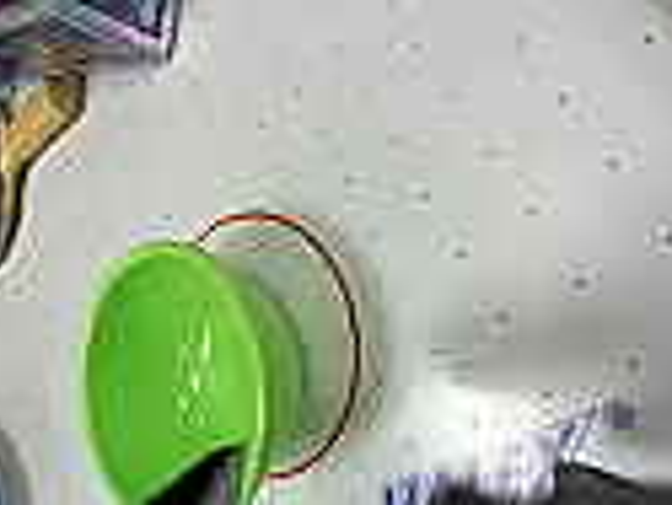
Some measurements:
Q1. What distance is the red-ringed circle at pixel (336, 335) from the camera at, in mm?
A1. ~197 mm

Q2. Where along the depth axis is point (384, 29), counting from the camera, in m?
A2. ~0.188 m

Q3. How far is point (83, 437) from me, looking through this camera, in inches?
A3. ~12.1 in

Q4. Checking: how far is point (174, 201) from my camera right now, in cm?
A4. ~25.9 cm

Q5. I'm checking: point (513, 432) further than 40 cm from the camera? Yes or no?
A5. no

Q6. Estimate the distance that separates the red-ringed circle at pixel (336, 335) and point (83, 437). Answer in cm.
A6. ~21.3 cm

